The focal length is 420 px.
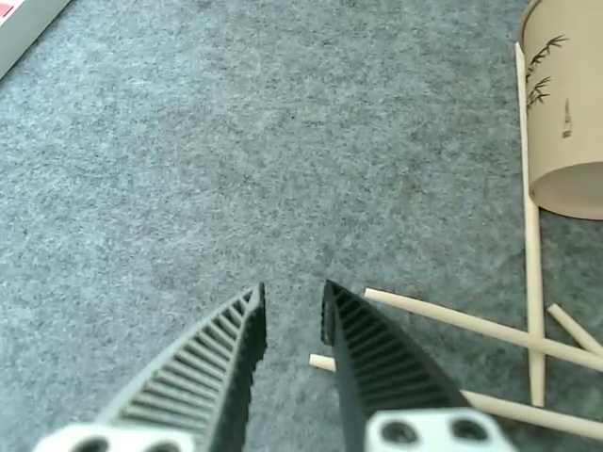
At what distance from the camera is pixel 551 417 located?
15.1cm

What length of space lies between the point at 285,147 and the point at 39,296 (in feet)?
0.452

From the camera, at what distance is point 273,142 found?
224mm

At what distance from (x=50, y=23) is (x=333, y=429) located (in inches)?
11.79

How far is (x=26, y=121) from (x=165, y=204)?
107 millimetres

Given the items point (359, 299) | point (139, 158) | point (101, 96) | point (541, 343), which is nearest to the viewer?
point (359, 299)

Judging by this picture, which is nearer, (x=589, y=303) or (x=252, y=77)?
(x=589, y=303)

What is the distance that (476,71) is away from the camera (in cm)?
23.4

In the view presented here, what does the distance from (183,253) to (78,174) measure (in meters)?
0.078

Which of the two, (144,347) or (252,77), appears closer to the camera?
(144,347)

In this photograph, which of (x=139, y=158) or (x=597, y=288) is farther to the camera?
(x=139, y=158)

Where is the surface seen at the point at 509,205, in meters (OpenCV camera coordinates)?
(0.097, -0.010, 0.197)

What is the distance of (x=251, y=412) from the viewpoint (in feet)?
0.554

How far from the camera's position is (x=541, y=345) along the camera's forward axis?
16.5 cm

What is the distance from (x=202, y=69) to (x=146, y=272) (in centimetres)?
12.7

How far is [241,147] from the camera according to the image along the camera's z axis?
225 mm

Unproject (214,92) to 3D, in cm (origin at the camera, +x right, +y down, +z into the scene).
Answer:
(-4.9, -7.6, 24.3)

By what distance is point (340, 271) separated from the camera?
191 mm

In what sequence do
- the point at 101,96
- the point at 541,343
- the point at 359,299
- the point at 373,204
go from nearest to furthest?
the point at 359,299
the point at 541,343
the point at 373,204
the point at 101,96

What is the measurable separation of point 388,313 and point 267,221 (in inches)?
2.77

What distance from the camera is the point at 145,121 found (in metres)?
0.238

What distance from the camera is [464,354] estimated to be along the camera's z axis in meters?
0.172

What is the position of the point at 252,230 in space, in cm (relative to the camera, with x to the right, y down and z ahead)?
(-2.3, 0.2, 20.3)
